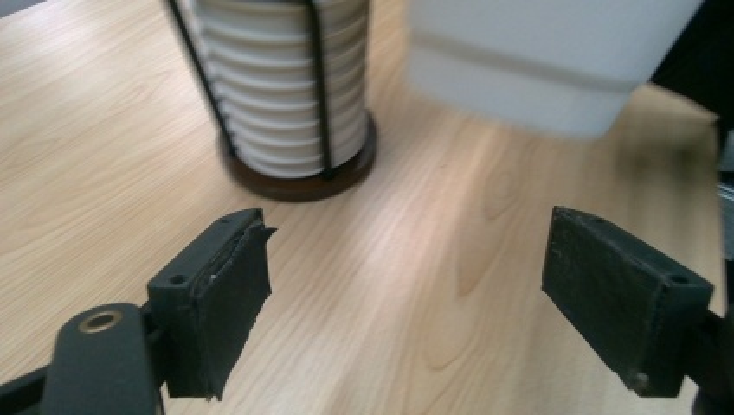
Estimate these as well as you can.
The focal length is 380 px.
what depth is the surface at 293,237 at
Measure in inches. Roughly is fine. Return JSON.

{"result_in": 9}

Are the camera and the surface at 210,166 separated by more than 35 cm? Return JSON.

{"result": false}

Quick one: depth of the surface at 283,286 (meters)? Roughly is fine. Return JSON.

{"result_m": 0.20}

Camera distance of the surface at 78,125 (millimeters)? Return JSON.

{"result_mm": 265}

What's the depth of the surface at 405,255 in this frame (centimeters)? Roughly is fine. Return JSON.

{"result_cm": 21}

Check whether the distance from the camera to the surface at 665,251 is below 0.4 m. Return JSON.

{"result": true}

